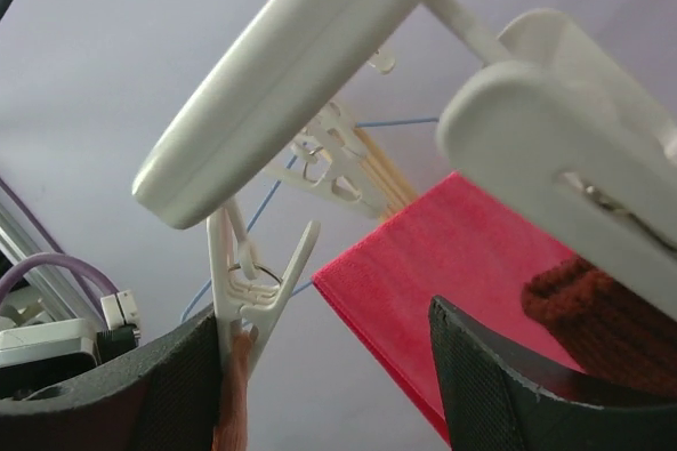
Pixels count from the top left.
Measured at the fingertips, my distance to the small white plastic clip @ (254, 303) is 1.3 inches.
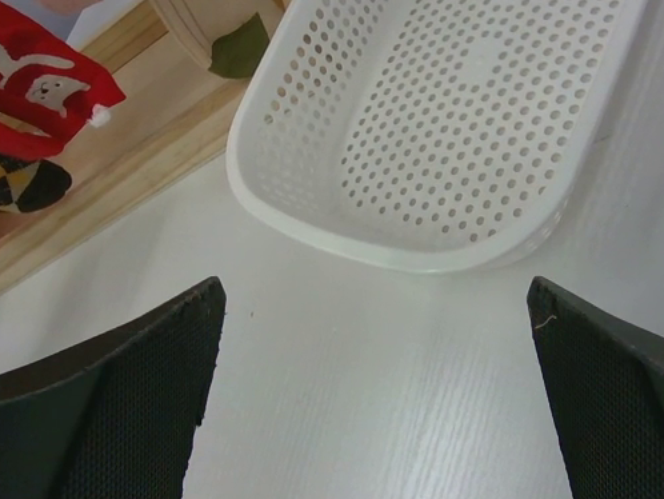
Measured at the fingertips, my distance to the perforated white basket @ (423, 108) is 10.6 inches.
